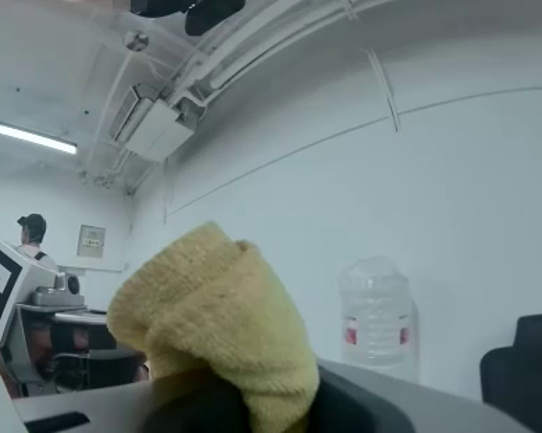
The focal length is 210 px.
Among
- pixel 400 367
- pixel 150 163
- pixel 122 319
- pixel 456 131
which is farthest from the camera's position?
pixel 150 163

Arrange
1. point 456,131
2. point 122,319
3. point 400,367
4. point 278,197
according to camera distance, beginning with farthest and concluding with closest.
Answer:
point 278,197 > point 456,131 > point 400,367 > point 122,319

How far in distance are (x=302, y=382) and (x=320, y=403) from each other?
0.015 m

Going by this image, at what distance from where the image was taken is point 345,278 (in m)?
0.685

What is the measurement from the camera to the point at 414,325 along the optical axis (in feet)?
2.165

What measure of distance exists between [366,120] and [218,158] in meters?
1.318

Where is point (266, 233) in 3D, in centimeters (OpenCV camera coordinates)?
(-3.1, 10.8, 133.6)

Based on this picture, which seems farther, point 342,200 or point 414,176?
point 342,200

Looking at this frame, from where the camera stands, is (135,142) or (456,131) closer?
(456,131)

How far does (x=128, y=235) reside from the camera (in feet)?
12.238

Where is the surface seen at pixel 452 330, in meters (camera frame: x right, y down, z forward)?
(0.694, 0.406, 0.564)

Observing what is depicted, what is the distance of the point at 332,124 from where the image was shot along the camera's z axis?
1.216 meters

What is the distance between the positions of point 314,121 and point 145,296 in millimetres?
1436

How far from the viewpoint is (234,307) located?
6.7cm

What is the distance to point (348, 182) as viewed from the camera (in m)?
1.059

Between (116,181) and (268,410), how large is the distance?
4.475 meters

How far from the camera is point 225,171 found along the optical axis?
182.9 cm

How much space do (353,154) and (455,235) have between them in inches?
24.90

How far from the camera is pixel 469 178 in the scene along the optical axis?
0.686 meters

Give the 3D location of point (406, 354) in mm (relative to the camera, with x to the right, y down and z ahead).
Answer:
(453, 443, 524)

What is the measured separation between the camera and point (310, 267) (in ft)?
3.486

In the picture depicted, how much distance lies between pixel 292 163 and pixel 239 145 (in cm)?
64.5
